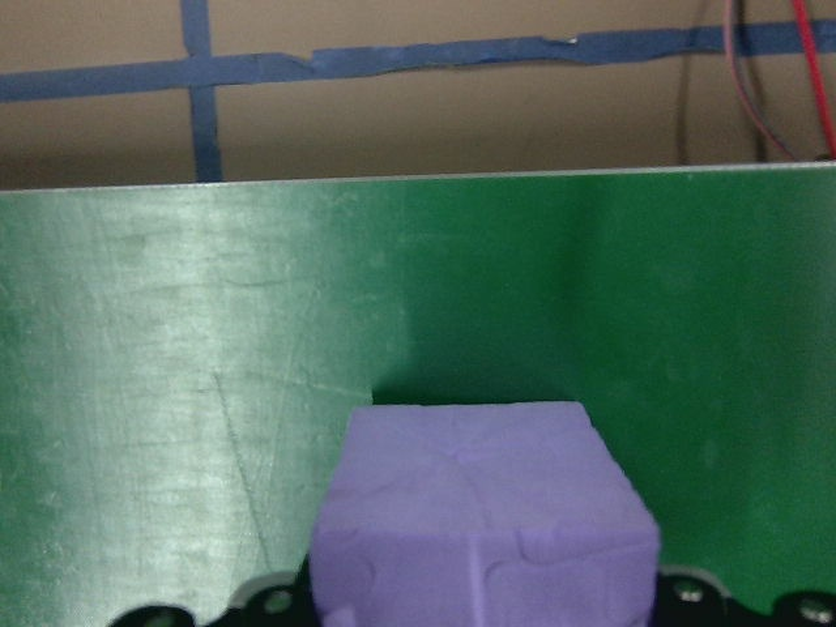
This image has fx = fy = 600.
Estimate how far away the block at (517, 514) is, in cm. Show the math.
Actual span ≈ 6.3 cm
Edges: (319, 514), (651, 514)
Span in the image = 651 - 319 = 332 px
Distance from the camera = focal length × actual span / span in the image = 600 × 6.3 / 332 = 11.4 cm
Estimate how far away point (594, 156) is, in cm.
21.1
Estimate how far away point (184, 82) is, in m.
0.217
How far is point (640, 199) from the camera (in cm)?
14.6
